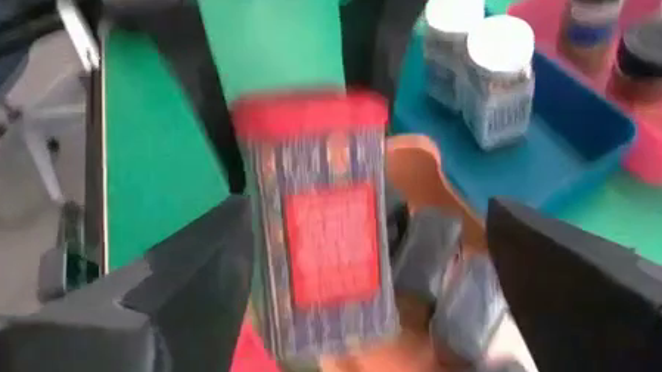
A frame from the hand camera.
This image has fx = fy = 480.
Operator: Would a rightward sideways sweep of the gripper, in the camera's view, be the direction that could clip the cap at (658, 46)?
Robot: Yes.
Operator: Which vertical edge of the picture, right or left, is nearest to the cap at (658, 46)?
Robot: Right.
